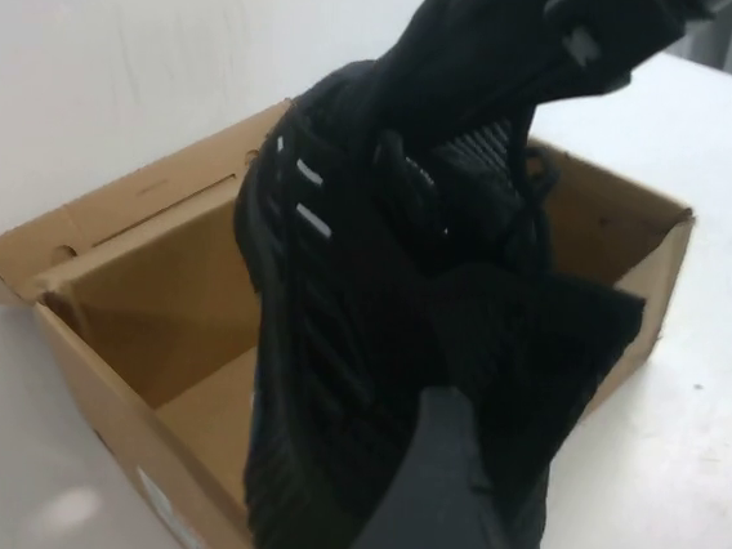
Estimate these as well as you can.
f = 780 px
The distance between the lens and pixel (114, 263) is 44.8 cm.
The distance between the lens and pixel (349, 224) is 23.5 cm.
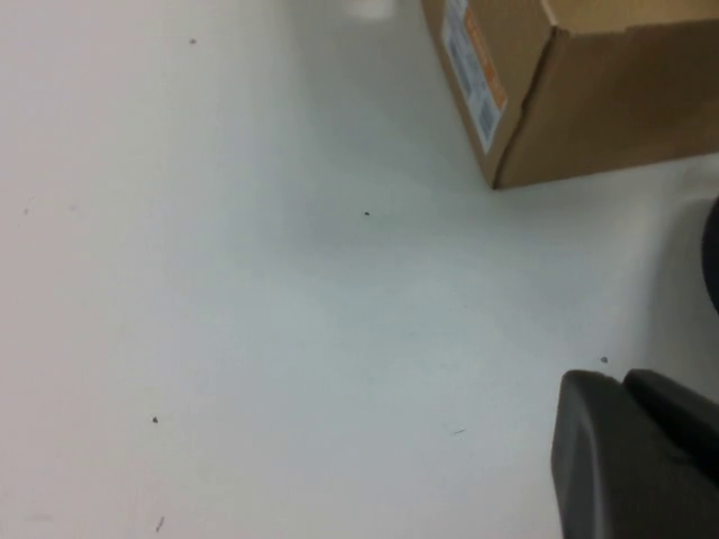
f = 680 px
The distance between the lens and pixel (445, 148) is 44.4 cm.
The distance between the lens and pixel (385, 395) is 36.5 cm.
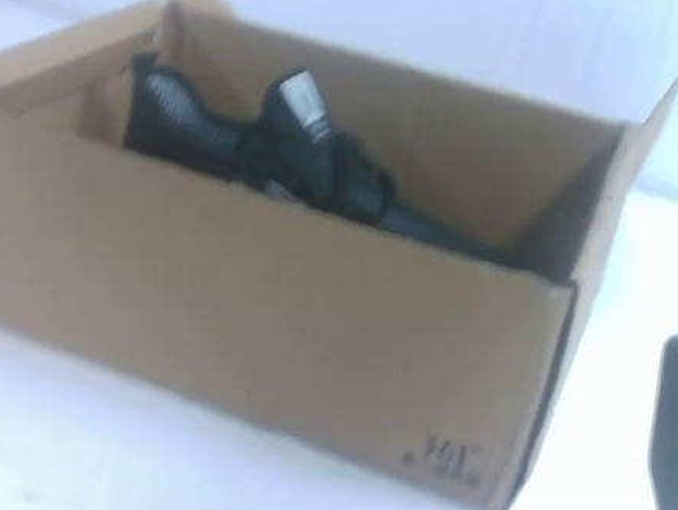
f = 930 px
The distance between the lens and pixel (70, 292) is 46.3 cm.
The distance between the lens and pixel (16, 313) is 48.8 cm.
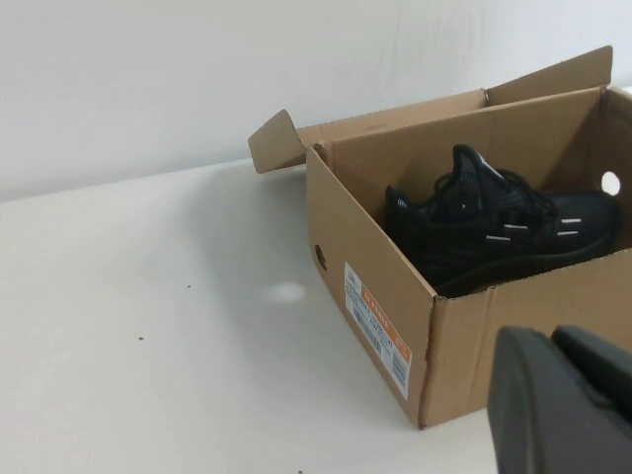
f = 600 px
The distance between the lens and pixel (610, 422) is 8.0 cm.
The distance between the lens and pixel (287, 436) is 42.3 cm.
